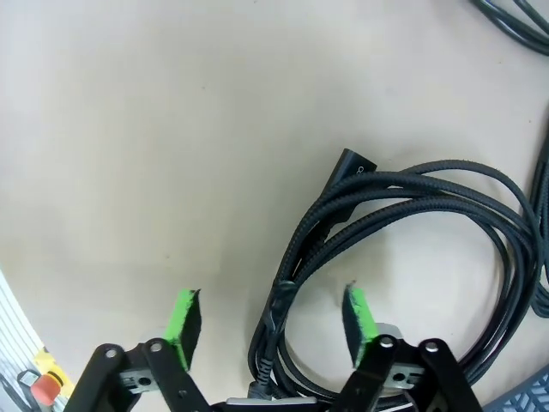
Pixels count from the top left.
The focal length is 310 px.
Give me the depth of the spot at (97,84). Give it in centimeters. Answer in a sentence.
The photo places the spot at (97,84) at a depth of 14.0 cm.
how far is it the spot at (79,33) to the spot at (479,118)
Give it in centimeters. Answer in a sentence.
Between the spot at (79,33) and the spot at (479,118), the distance is 22.9 cm.
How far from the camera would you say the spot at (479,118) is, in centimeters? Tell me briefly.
The spot at (479,118) sits 13.5 cm from the camera.
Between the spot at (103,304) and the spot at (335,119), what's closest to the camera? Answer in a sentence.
The nearer to the camera, of the spot at (103,304) and the spot at (335,119), is the spot at (335,119).
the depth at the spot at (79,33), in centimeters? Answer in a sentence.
In camera coordinates, the spot at (79,33) has a depth of 13.3 cm.
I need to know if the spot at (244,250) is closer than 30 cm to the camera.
Yes
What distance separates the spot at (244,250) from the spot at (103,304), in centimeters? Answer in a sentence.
The spot at (244,250) and the spot at (103,304) sit about 10.4 cm from each other.
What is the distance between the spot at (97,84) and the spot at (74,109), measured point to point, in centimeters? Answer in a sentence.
A string stretched from the spot at (97,84) to the spot at (74,109) would measure 2.1 cm.
